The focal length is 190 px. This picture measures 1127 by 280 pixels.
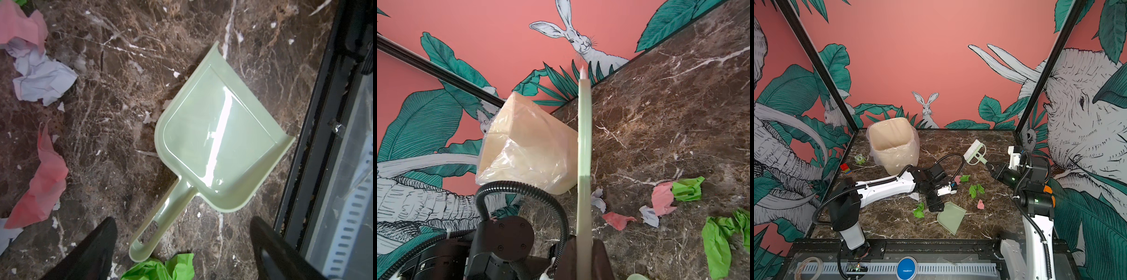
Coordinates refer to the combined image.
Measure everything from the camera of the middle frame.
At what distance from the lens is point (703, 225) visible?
0.291 metres

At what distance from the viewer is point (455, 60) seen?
32.00 inches

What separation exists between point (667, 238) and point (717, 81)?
30.9 cm

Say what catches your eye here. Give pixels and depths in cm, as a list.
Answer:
- round black housing (505, 240): 24.1 cm

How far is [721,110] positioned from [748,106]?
39 mm

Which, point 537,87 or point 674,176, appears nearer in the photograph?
point 674,176

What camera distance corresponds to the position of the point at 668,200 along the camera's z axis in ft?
1.103

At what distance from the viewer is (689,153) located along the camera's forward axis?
0.350m

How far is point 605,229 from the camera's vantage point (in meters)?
0.451

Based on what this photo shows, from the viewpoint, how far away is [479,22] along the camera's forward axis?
64.4 cm

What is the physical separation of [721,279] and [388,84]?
1095 mm

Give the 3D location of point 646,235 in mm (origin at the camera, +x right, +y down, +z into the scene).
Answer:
(172, 182, 364)

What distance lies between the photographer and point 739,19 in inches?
14.04

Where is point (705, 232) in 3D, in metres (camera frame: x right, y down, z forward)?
(0.222, 0.135, 0.268)

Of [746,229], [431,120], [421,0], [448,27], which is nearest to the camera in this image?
[746,229]

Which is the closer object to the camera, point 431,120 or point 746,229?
point 746,229

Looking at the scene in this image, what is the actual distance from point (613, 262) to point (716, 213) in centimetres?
23.3

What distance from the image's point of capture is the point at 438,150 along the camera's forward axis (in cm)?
80.8
